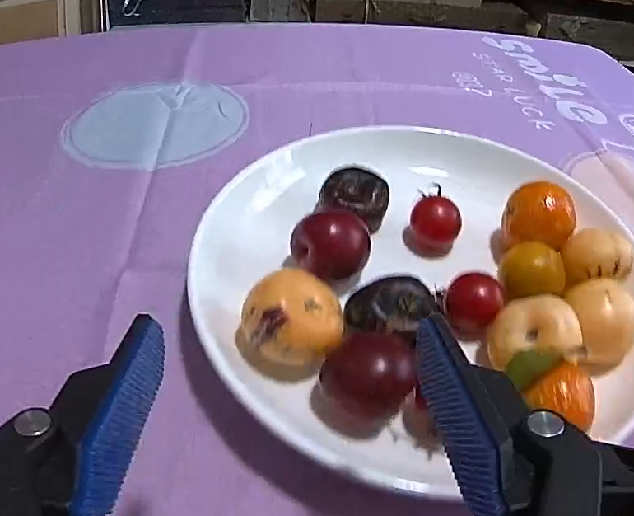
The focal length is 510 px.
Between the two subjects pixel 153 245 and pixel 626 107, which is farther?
pixel 626 107

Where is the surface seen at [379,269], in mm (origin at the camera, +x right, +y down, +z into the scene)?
(36, 7, 287)

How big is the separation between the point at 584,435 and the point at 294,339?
0.15 meters

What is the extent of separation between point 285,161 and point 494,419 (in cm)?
25.4

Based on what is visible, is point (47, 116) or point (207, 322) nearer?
point (207, 322)

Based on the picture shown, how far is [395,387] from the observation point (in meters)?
0.20

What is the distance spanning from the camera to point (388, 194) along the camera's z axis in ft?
1.00

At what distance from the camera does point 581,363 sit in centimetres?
23.1

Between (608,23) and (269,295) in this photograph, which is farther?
(608,23)

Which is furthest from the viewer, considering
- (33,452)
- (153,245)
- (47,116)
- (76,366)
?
(47,116)

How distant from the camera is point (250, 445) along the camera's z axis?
0.21m

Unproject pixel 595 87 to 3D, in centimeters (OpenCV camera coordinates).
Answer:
(35.5, -20.2, 54.1)

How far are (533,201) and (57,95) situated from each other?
449mm

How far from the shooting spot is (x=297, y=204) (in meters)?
0.31

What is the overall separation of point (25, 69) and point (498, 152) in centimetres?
52.1

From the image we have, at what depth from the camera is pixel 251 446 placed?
0.21m

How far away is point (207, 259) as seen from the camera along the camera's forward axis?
0.25 m

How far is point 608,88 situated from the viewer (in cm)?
54.9

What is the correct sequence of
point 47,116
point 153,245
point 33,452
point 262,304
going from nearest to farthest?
point 33,452, point 262,304, point 153,245, point 47,116

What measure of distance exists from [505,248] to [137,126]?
0.31 meters

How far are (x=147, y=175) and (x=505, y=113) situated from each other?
13.43 inches

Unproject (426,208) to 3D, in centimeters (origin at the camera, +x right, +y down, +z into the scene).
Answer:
(6.4, -2.8, 28.9)

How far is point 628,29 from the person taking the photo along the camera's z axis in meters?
1.21
